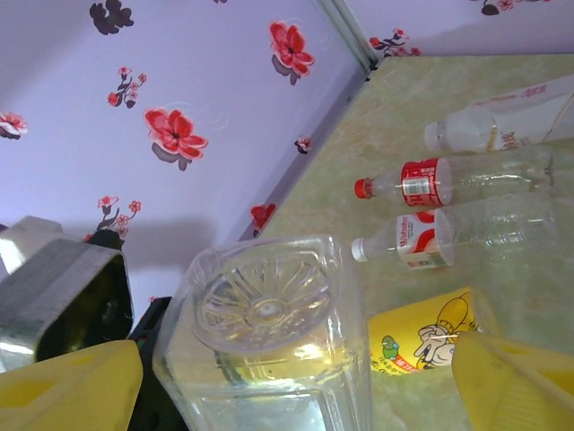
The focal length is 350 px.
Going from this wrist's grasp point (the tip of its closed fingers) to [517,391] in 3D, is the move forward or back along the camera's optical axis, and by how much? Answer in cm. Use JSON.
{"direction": "back", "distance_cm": 2.5}

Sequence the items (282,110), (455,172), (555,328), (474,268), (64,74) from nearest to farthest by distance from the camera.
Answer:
1. (555,328)
2. (474,268)
3. (455,172)
4. (64,74)
5. (282,110)

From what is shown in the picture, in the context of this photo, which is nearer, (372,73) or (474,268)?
(474,268)

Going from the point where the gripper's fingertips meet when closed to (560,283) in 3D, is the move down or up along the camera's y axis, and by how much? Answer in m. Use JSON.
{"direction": "down", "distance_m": 0.031}

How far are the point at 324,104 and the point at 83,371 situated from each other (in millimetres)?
742

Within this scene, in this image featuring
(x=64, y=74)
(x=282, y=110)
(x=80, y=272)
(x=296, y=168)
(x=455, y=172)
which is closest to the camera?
(x=80, y=272)

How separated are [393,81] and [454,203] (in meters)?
0.306

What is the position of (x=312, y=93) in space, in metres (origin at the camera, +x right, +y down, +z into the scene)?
(0.048, -0.255, 0.727)

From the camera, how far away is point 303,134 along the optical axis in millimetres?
749

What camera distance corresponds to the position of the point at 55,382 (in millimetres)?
69

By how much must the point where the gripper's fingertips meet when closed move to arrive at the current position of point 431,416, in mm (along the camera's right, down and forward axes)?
(148, 173, 270)

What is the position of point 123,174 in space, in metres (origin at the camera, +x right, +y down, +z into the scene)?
(-0.278, -0.069, 0.582)

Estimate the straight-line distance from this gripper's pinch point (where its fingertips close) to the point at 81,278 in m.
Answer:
0.074

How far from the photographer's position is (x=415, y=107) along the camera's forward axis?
587mm

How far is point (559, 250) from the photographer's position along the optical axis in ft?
1.188

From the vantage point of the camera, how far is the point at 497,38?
52.2 cm

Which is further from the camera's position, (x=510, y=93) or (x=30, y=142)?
(x=30, y=142)

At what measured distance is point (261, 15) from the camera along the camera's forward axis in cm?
61.6

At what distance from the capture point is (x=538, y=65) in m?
0.479

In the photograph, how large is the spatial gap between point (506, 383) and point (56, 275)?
12.9 cm

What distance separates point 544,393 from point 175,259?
679 millimetres

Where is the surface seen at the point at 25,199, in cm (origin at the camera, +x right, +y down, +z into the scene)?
(-39.6, -2.5, 51.8)

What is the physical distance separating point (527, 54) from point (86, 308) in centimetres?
62.5

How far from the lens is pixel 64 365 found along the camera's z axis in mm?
76

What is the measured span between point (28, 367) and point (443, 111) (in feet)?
1.939

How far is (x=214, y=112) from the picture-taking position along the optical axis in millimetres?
630

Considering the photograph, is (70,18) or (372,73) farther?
(372,73)
